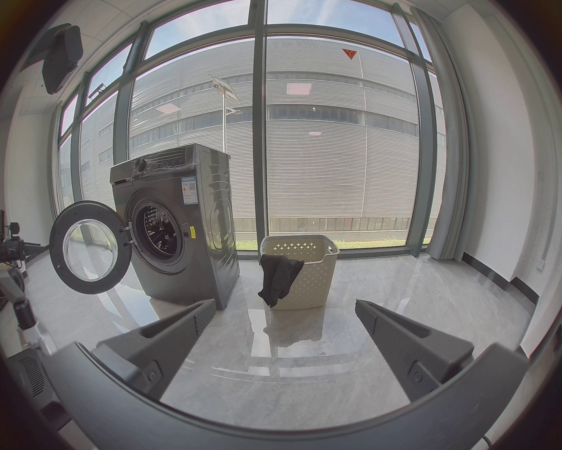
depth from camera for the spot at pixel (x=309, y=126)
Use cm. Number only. 101.0
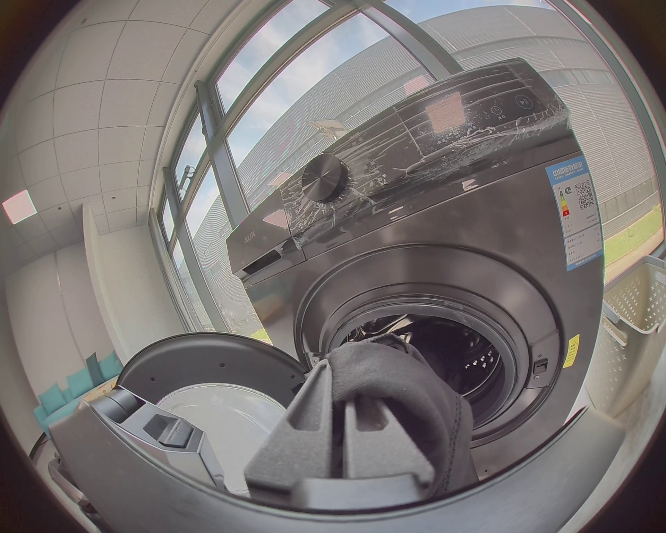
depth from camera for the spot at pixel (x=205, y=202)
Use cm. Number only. 165.6
